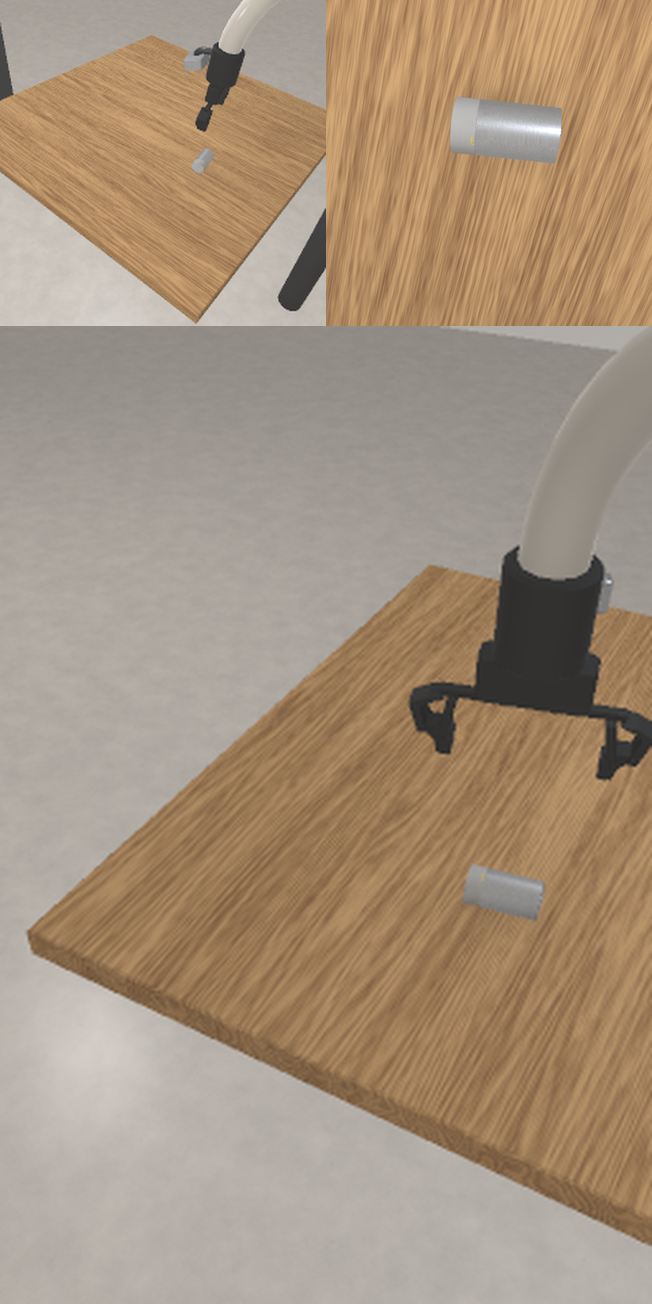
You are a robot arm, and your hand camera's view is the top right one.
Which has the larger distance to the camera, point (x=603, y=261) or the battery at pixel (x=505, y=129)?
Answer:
The more distant is point (x=603, y=261).
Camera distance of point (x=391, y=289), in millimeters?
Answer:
Close to 298 millimeters.
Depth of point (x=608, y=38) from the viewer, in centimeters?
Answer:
The camera is 23.2 centimeters from point (x=608, y=38).
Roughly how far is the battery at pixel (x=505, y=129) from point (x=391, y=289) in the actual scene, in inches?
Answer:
My estimate is 6.1 inches.
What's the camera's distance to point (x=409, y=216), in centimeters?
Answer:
About 27.9 centimeters from the camera.
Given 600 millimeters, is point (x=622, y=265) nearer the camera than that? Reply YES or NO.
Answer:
YES
